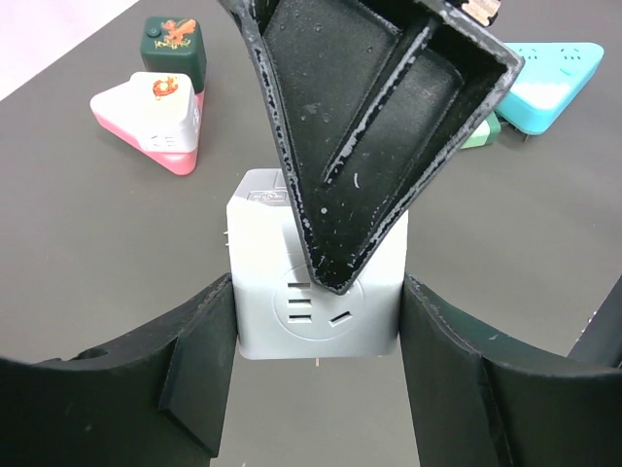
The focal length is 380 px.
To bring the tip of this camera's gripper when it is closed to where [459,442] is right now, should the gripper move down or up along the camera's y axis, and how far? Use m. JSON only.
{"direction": "down", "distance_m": 0.024}

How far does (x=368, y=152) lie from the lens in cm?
10.1

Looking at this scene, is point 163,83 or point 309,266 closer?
point 309,266

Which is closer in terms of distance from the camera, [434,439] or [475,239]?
[434,439]

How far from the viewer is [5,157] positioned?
0.467 meters

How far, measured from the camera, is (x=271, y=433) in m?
0.313

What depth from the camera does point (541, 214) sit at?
1.193 feet

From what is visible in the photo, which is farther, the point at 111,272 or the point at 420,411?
the point at 111,272

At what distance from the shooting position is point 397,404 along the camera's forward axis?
0.312 meters

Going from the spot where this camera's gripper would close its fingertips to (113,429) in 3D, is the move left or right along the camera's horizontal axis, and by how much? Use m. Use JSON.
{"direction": "left", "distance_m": 0.035}

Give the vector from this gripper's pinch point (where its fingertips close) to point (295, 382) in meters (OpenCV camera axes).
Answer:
(-0.018, 0.109, 0.178)

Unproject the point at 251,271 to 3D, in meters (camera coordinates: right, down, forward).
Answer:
(-0.021, 0.012, 0.123)

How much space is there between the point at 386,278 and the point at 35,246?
0.436 meters

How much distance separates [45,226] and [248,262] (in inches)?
16.15

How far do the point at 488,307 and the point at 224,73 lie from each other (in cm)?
41.0

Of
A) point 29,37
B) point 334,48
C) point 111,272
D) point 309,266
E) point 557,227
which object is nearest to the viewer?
point 334,48

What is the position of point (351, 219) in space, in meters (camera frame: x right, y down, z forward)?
(0.010, -0.004, 0.109)

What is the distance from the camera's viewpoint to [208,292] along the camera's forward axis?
12.1 centimetres

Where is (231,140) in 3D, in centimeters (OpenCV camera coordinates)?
(-9.8, -10.8, 43.9)

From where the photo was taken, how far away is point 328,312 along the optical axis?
128 millimetres

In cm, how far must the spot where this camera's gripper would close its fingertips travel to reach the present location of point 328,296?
2.4

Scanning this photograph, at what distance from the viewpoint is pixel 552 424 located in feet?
0.168

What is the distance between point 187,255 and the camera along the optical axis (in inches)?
15.22

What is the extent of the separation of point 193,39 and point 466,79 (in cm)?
37.7

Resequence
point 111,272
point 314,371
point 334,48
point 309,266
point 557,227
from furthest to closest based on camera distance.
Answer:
1. point 111,272
2. point 557,227
3. point 314,371
4. point 309,266
5. point 334,48

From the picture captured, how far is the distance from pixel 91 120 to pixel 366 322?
49.0cm
